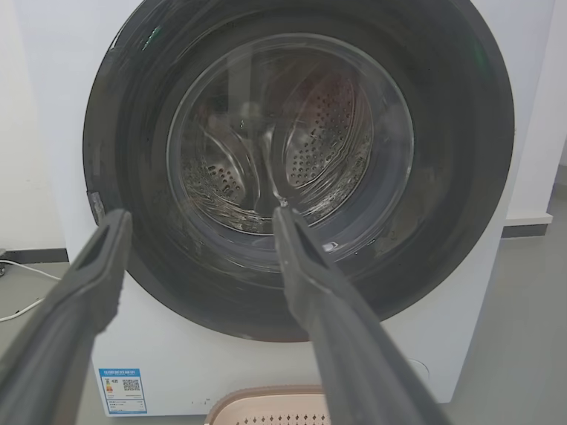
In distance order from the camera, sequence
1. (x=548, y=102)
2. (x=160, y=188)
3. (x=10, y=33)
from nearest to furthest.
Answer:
1. (x=160, y=188)
2. (x=10, y=33)
3. (x=548, y=102)

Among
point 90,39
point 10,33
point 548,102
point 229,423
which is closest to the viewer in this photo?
point 90,39

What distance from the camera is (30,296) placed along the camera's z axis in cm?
94.5

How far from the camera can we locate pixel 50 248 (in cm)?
108.3

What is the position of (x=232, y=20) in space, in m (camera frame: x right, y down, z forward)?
(-0.053, -0.202, 0.370)

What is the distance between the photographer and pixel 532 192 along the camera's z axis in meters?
1.295

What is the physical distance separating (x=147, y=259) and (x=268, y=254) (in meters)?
0.177

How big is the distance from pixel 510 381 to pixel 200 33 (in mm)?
858

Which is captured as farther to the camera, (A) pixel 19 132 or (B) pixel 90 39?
(A) pixel 19 132

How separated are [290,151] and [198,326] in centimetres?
29.8

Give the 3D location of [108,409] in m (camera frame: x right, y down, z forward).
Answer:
(-0.306, 0.351, 0.607)

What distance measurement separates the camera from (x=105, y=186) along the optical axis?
0.409 m

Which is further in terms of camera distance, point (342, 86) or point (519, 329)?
point (519, 329)

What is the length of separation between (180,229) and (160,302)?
4.13 inches

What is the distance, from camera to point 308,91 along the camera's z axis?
47.1cm

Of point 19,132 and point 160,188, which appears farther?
point 19,132

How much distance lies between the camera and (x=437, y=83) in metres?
0.426

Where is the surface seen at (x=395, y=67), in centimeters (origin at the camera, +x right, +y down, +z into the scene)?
(12.1, -16.0, 42.4)

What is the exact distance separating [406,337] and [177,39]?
550 millimetres

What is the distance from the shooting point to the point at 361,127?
521 mm

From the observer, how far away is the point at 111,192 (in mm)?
413

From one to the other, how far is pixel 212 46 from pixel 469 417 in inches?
29.98

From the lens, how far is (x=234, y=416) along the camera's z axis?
0.547 metres
